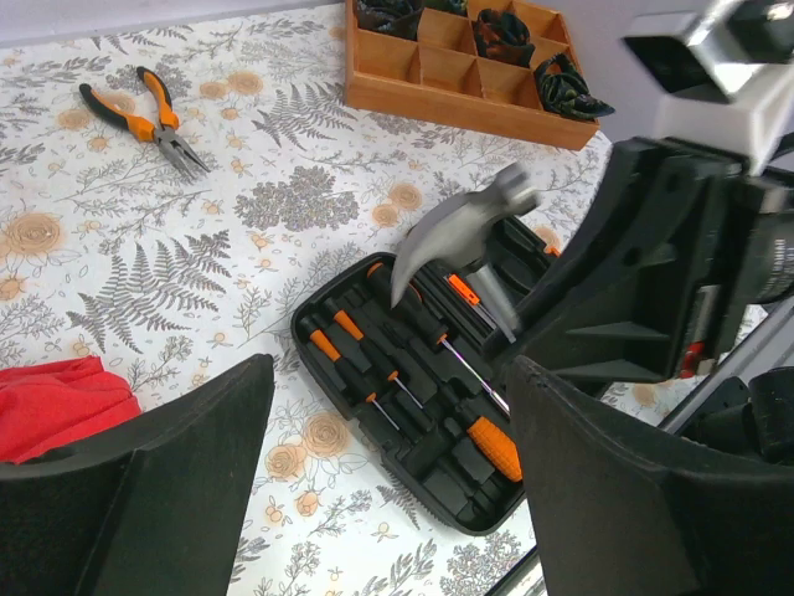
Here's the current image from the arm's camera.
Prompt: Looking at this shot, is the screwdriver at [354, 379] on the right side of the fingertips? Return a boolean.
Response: False

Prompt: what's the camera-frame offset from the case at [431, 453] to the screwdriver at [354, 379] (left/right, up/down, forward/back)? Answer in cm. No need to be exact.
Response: left by 7 / up by 7 / back by 1

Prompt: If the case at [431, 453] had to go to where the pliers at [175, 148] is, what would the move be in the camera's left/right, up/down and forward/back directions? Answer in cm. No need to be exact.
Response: left by 26 / up by 29 / forward by 7

